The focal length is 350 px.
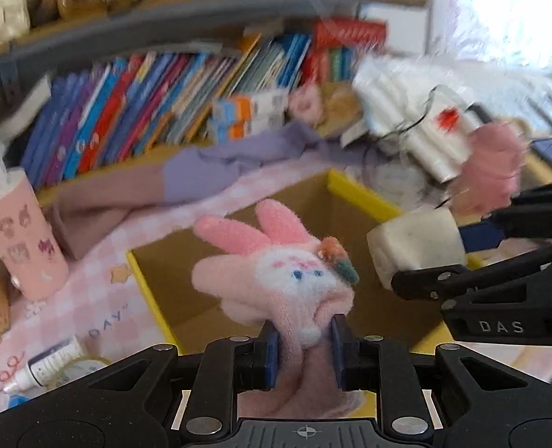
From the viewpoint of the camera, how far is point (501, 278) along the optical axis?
0.13m

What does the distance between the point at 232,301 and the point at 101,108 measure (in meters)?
0.56

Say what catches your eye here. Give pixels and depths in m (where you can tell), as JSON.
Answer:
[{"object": "open yellow cardboard box", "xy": [151, 285]}, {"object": "pouch", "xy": [416, 244], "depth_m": 0.191}, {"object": "pink bunny glove", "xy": [274, 271], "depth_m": 0.146}, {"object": "small glue bottle", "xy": [47, 364], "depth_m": 0.290}, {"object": "pink pen holder", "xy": [22, 239], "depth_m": 0.352}]

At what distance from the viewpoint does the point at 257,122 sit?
25.86 inches

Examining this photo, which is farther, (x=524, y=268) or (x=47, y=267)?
(x=47, y=267)

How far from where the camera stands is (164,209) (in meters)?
0.55

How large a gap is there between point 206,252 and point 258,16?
0.61 m

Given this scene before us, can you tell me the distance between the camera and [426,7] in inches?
25.85

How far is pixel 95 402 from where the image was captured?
0.207 ft

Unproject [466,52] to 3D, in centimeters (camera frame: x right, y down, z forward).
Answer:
(76.7, -72.6, 117.9)

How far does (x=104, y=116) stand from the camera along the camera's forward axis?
0.57m

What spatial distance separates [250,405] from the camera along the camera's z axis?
123 millimetres

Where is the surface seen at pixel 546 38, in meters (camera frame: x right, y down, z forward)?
(1.538, -1.126, 1.388)

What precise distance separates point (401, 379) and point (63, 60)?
30.82 inches

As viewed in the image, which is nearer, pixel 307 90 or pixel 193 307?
pixel 193 307

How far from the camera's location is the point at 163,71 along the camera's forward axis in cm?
57.8

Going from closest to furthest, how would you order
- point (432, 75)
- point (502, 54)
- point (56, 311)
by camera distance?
point (56, 311) → point (432, 75) → point (502, 54)

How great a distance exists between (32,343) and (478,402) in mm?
462
